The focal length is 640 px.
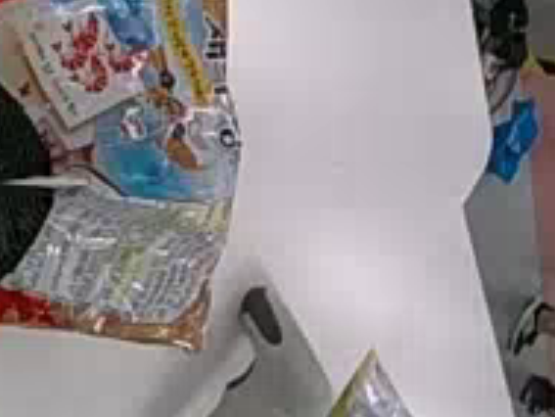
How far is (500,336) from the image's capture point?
11.764 ft

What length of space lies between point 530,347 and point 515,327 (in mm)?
425

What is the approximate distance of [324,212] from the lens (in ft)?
1.639

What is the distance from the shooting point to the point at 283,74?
0.412m

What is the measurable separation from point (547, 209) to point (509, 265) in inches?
18.07

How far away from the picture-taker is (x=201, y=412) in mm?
460

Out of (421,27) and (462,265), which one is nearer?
(421,27)

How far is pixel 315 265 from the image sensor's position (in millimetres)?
514

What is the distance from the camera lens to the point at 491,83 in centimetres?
236.5

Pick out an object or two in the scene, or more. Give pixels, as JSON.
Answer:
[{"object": "bag", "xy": [142, 98]}]

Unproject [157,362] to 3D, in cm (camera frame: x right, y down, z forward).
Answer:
(-7.7, 9.8, 40.8)

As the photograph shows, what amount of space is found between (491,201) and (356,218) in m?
2.523

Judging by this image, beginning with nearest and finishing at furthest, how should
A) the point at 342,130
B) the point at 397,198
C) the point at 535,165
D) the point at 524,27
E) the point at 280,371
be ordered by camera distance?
the point at 280,371
the point at 342,130
the point at 397,198
the point at 524,27
the point at 535,165

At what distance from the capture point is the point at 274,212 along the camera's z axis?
1.475ft

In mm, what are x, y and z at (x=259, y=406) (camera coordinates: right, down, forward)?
(-12, 128, 416)

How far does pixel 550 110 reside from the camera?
310.8 centimetres

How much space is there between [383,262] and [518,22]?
2091 mm

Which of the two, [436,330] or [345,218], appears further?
[436,330]
